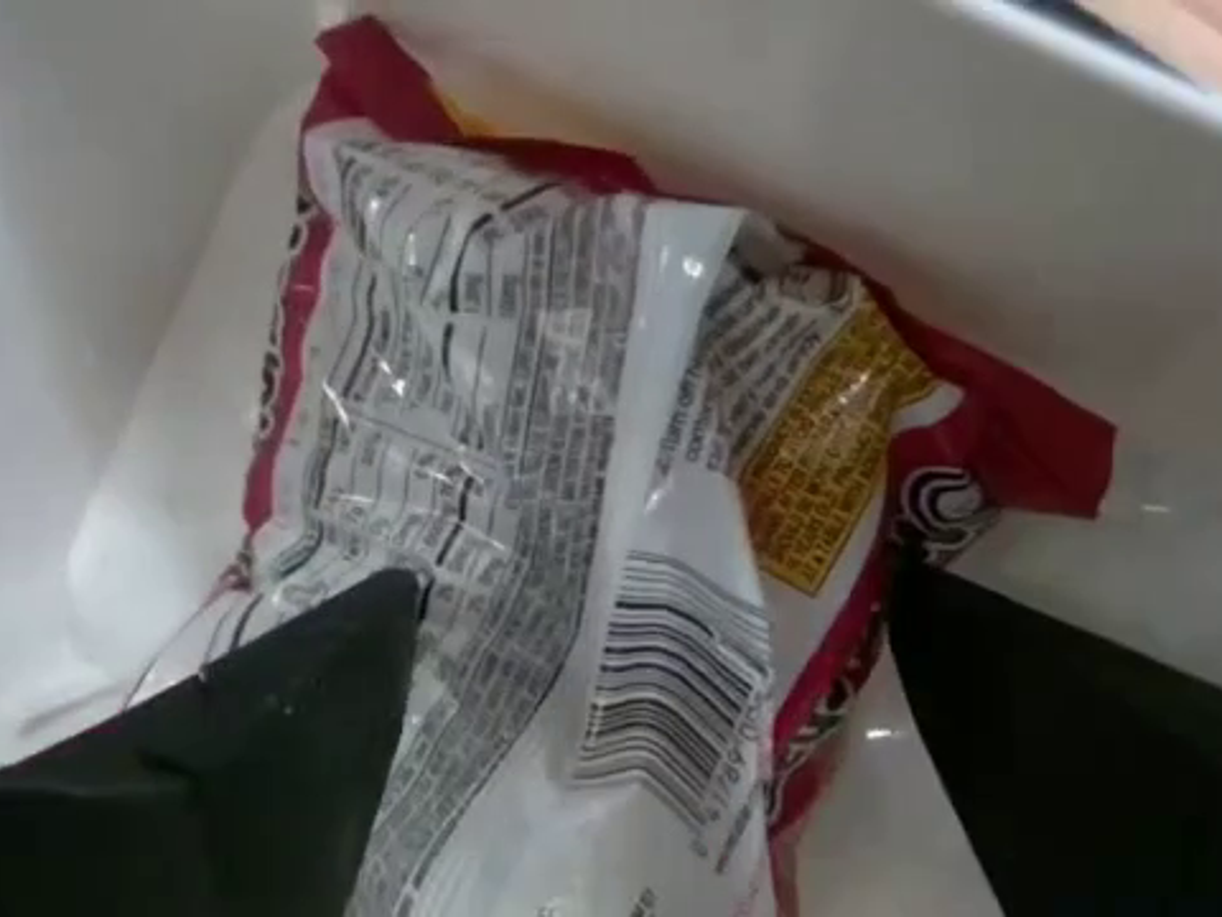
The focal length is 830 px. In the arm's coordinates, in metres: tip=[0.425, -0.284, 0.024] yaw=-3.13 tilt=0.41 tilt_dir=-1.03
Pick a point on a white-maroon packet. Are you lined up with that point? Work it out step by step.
White-maroon packet: at (566, 459)
Where the gripper would land: (660, 600)
Gap right in the picture ≈ -0.008 m
Gap up in the picture ≈ 0.019 m
Picture right, in the arm's axes = (cos(yaw), sin(yaw)) = (cos(-3.13), sin(-3.13)) = (-1.000, -0.012)
Picture up, in the arm's axes = (-sin(yaw), cos(yaw)) = (0.012, -1.000)
Move = gap right × picture right + gap up × picture up = -0.008 × (-1.000, -0.012) + 0.019 × (0.012, -1.000) = (0.008, -0.019) m
Target = tip + move = (0.425, -0.284) + (0.008, -0.019) = (0.433, -0.303) m
Length of the move = √(0.008² + (-0.019)²) = 0.021 m
Lined up (within 0.02 m)? 0.021 ≥ 0.02, so no
